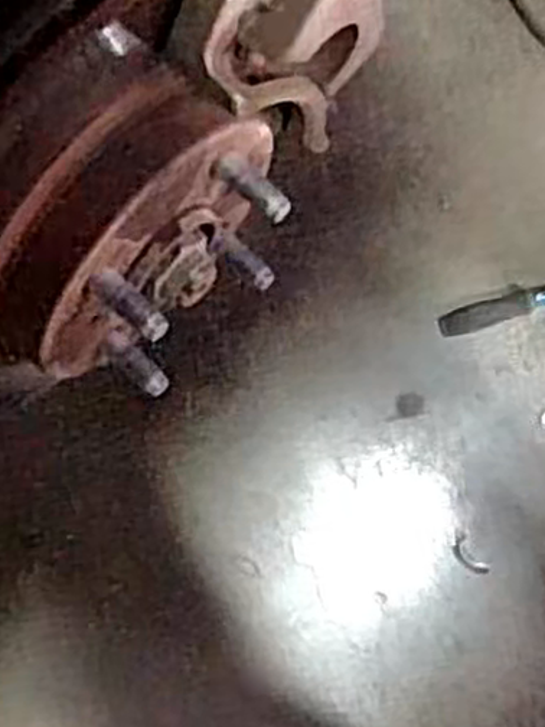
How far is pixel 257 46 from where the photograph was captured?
373 mm

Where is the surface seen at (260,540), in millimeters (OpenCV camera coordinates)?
(-8, 129, 760)

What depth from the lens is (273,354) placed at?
2.520 feet

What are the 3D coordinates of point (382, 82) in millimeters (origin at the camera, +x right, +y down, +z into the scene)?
(84, -211, 790)

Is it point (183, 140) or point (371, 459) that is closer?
point (183, 140)

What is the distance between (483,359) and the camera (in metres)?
0.756

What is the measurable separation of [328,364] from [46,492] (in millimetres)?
231

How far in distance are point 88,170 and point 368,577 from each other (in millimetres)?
449

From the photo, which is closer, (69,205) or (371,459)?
(69,205)

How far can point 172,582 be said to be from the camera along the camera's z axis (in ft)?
2.537

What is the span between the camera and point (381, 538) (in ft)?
2.457

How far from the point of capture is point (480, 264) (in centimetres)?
76.6

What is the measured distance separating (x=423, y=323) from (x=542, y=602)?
0.216 metres

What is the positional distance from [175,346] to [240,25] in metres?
0.426

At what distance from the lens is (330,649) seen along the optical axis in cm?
74.1

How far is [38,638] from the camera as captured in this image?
779 mm

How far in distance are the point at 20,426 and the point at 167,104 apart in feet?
1.499

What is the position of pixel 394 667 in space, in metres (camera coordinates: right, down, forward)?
(0.087, 0.215, 0.734)

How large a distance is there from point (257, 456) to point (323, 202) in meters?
0.194

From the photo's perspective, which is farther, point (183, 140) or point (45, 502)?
point (45, 502)

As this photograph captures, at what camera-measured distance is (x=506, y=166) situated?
2.547 ft
